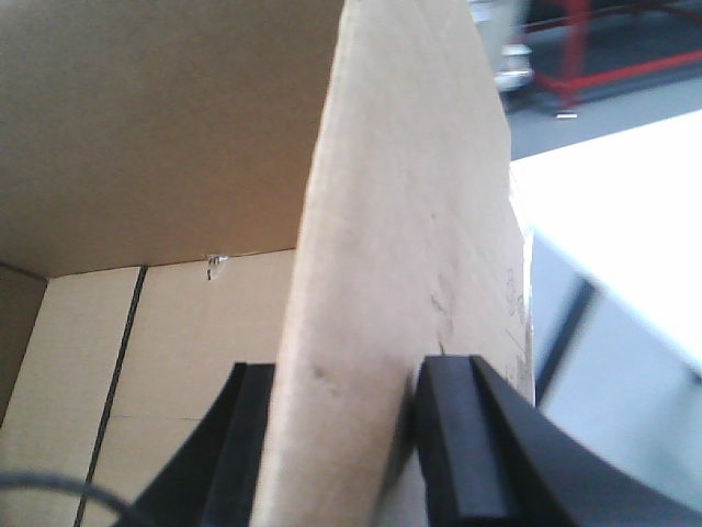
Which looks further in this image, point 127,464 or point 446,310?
point 127,464

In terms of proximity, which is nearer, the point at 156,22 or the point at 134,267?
the point at 156,22

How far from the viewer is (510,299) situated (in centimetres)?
23.4

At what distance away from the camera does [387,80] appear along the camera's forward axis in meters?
0.12

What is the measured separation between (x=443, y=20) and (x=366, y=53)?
0.06 metres

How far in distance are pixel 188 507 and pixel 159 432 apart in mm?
306

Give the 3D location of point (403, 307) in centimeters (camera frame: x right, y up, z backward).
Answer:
(1.1, -1.3, -11.5)

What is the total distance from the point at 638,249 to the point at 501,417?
77.1 cm

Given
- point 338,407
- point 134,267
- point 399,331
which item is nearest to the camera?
point 338,407

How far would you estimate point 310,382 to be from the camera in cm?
8.2

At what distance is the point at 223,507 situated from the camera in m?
0.07

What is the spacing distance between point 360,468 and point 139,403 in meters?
0.32

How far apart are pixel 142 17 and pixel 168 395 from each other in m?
0.25

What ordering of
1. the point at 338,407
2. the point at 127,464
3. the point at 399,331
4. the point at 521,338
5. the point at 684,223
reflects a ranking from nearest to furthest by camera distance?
1. the point at 338,407
2. the point at 399,331
3. the point at 521,338
4. the point at 127,464
5. the point at 684,223

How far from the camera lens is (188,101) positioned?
24.1 centimetres

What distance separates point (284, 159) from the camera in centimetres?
28.9

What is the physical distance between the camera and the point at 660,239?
29.90 inches

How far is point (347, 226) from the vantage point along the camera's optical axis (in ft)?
0.32

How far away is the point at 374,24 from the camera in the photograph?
11.6cm

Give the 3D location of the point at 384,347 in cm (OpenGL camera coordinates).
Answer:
(0.6, -1.9, -10.3)

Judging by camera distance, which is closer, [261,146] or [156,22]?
[156,22]

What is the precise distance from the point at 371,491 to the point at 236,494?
0.092ft

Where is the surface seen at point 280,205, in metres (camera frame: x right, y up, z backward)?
(-0.043, 0.024, -0.332)
